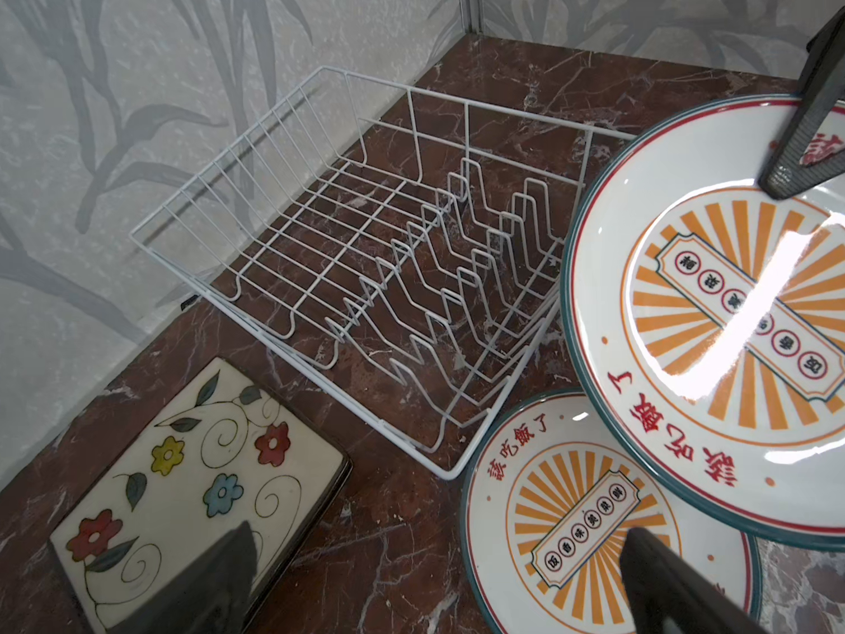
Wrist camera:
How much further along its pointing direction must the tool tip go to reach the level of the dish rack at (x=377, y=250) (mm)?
432
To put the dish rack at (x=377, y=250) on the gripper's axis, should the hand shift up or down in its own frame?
down
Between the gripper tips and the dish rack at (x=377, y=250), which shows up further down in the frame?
the gripper tips
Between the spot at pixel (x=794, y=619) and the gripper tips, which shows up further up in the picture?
the gripper tips
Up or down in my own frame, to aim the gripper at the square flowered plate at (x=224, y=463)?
down
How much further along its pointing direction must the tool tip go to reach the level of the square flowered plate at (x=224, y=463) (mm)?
210
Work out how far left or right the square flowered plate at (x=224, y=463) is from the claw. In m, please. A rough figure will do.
0.20 to the left
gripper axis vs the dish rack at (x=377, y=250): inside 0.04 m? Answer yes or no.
no
